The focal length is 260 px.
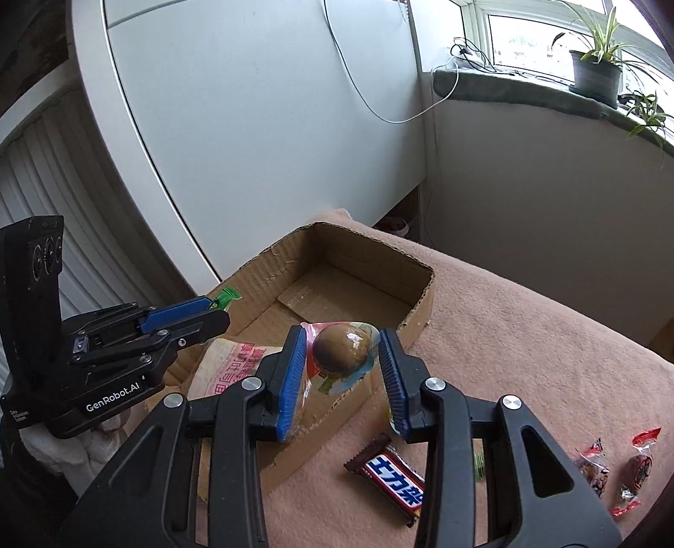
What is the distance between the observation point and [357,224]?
0.39 meters

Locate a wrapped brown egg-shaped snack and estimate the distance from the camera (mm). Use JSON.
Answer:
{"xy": [341, 354], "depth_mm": 106}

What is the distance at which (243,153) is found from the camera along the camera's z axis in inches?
11.66

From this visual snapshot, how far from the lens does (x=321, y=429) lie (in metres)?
0.15

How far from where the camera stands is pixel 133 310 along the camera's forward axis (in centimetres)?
14.9

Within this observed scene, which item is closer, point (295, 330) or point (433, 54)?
point (295, 330)

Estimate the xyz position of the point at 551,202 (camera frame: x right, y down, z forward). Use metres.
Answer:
(0.513, -0.167, 0.456)

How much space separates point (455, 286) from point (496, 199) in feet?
1.53

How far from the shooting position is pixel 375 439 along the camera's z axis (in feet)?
0.55

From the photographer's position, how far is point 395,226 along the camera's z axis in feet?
2.47

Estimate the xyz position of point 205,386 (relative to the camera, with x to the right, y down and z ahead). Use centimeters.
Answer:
(-11.4, 9.8, 19.2)

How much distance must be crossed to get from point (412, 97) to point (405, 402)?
0.66 metres

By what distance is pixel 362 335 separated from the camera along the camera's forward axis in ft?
0.37

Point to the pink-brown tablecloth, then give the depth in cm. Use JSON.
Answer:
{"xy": [530, 339], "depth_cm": 19.7}

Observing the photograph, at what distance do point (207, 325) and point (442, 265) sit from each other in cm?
24.9

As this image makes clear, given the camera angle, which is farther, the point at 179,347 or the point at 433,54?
the point at 433,54

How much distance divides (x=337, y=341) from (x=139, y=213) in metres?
0.26

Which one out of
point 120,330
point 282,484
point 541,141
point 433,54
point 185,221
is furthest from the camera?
point 433,54

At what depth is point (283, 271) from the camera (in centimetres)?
29.7
